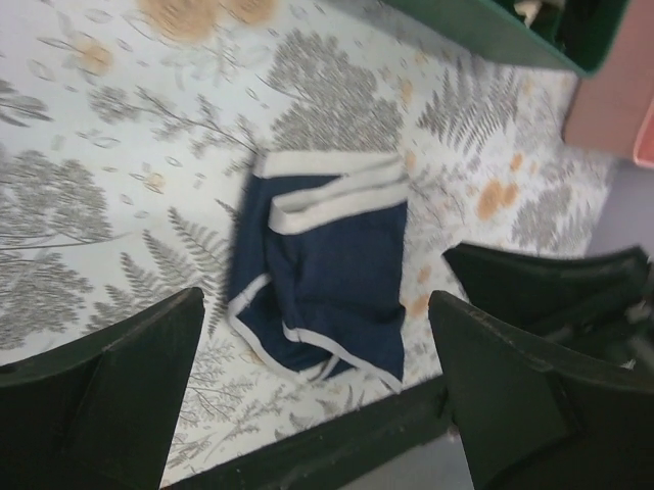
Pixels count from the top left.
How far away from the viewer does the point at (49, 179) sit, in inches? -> 7.7in.
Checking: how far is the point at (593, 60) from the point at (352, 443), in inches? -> 17.2in.
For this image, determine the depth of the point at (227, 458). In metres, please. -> 0.341m.
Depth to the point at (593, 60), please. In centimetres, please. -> 31.6cm.
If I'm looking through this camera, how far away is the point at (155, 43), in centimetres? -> 20.1cm.
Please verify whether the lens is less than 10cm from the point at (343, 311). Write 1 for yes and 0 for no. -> 0
